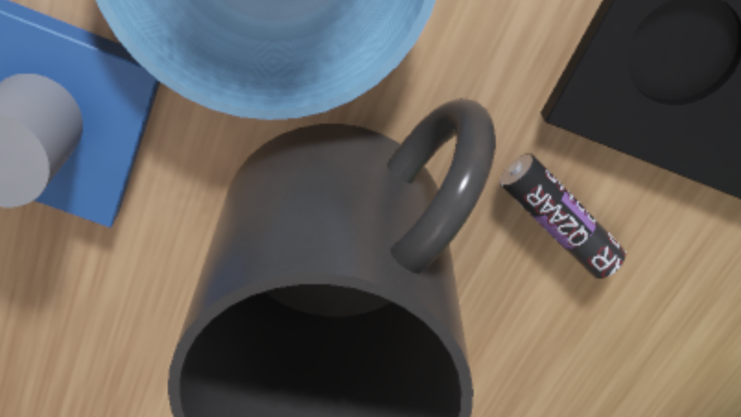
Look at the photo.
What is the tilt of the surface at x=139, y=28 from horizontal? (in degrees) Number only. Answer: 64
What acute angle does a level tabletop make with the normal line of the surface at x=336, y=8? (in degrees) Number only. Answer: 67
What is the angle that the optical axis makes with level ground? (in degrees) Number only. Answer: 61
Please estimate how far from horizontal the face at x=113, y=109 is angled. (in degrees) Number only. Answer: 0
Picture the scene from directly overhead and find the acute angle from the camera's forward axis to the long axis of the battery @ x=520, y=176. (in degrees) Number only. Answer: 44
